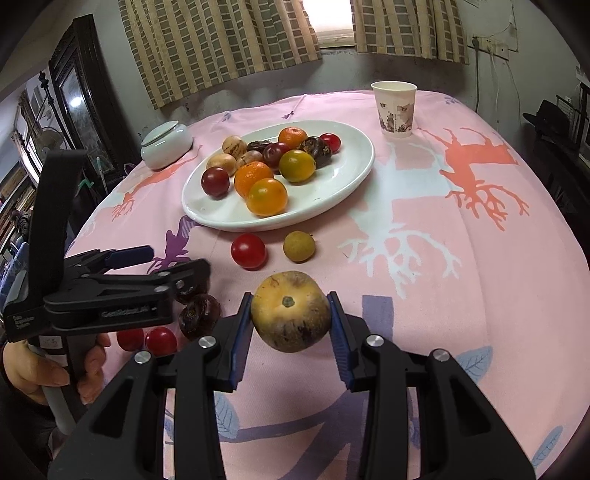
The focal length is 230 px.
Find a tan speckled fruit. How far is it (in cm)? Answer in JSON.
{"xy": [291, 315], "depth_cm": 9.5}
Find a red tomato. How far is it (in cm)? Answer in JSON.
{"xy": [249, 250], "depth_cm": 19.4}
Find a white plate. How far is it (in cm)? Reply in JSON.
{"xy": [336, 180], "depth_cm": 25.5}
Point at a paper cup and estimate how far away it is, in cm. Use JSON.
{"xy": [394, 97], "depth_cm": 25.0}
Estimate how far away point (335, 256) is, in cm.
19.4
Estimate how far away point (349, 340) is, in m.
0.078
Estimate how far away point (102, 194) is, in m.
1.251
